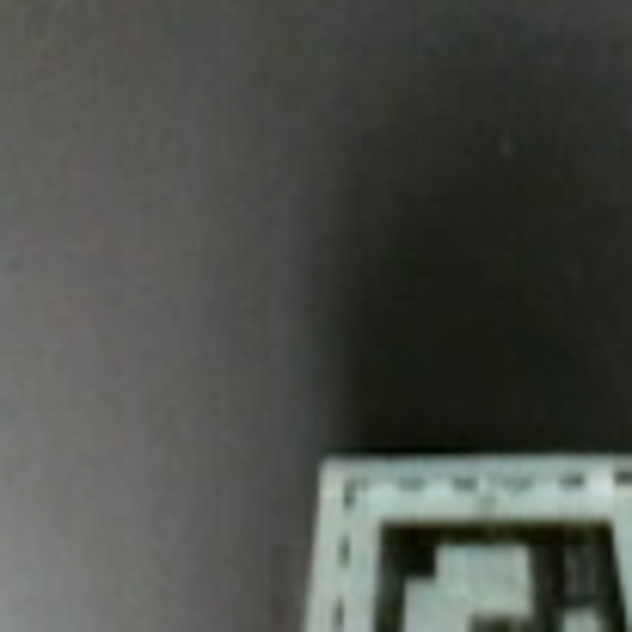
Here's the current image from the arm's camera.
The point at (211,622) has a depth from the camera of 4 inches.
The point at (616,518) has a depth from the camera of 3 inches.
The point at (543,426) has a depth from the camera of 3 inches.
